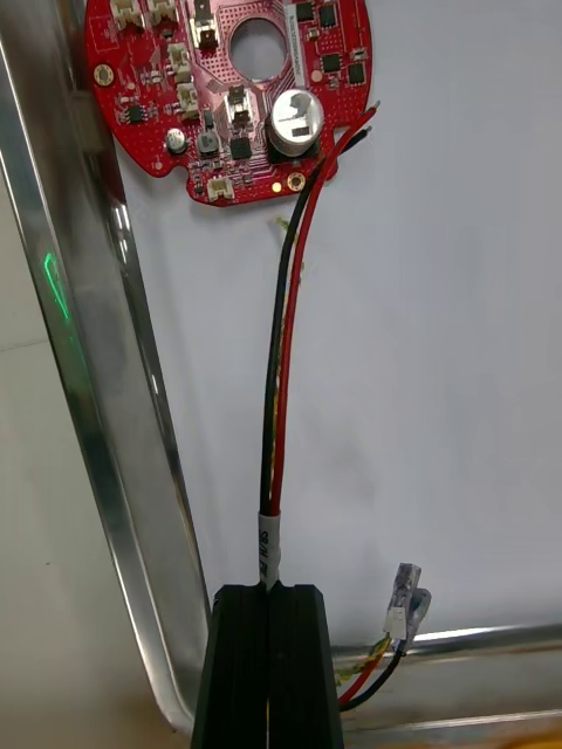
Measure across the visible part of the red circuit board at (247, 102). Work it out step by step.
Physical size ≈ 8.6 cm
Edges: (98, 102), (365, 102)
Size in pixels = 365 - 98 = 267 px
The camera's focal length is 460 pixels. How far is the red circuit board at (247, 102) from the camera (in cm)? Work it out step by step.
Depth = focal length × physical size / size in pixels = 460 × 8.6 / 267 = 14.8 cm
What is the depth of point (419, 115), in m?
0.153
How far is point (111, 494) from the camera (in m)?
0.157
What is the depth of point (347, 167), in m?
0.158
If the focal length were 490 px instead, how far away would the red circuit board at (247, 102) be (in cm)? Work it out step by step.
Depth = focal length × physical size / size in pixels = 490 × 8.6 / 267 = 15.8 cm
